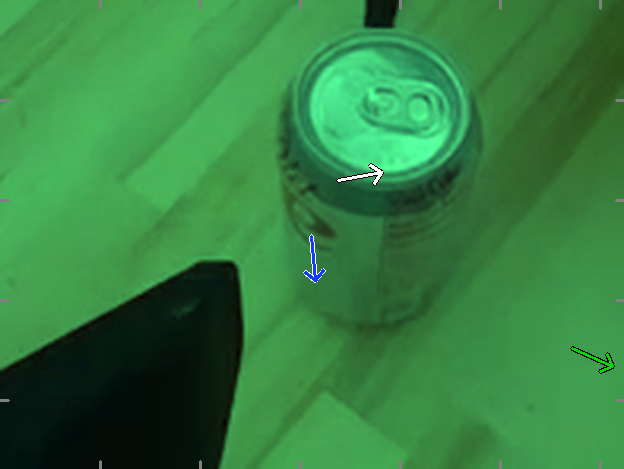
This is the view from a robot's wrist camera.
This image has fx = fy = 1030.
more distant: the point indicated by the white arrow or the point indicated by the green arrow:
point indicated by the green arrow
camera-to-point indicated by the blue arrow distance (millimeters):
383
